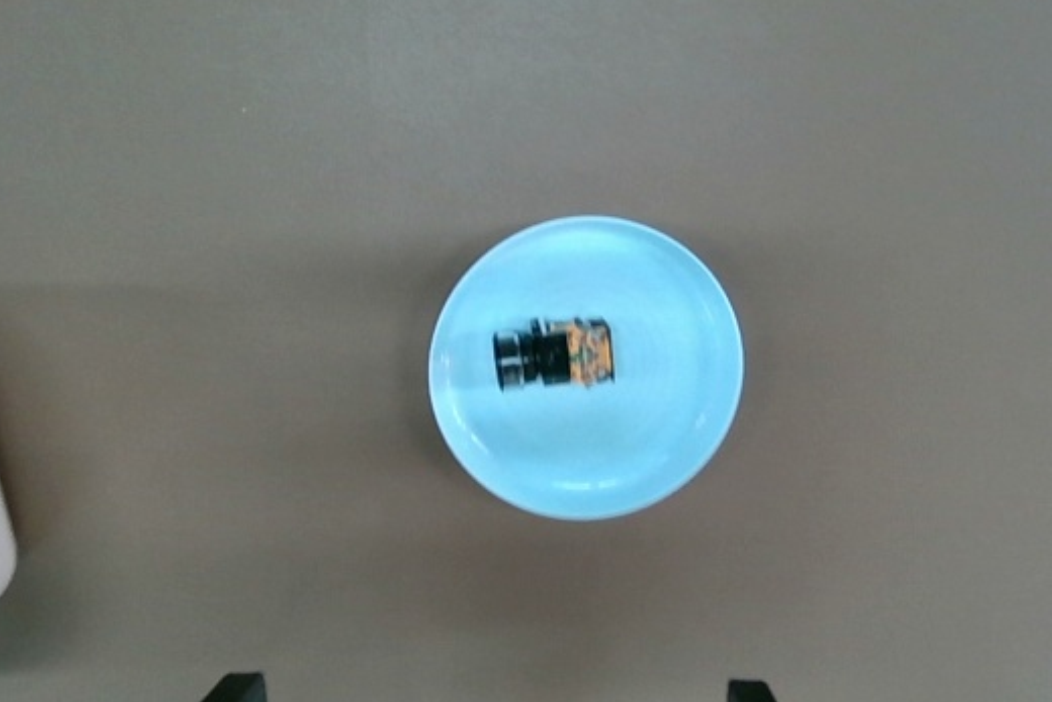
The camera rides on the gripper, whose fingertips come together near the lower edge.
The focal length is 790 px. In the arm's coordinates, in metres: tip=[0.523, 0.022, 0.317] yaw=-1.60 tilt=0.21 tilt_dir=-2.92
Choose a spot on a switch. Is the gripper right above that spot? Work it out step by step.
Switch: at (557, 355)
Spot straight below the gripper: (503, 357)
Error right in the image ≈ 0.030 m
Error up in the image ≈ 0.001 m
Image right, in the arm's axes = (cos(yaw), sin(yaw)) = (cos(-1.60), sin(-1.60)) = (-0.029, -1.000)
Image up, in the arm's axes = (-sin(yaw), cos(yaw)) = (1.000, -0.029)
Move = error right * image right + error up * image up = 0.030 * (-0.029, -1.000) + 0.001 * (1.000, -0.029) = (0.000, -0.030) m
Target = tip + move = (0.523, 0.022) + (0.000, -0.030) = (0.523, -0.008) m
Distance to move = sqrt(0.000^2 + (-0.030)^2) = 0.030 m
Lined up (within 0.02 m)? 0.030 >= 0.02, so no
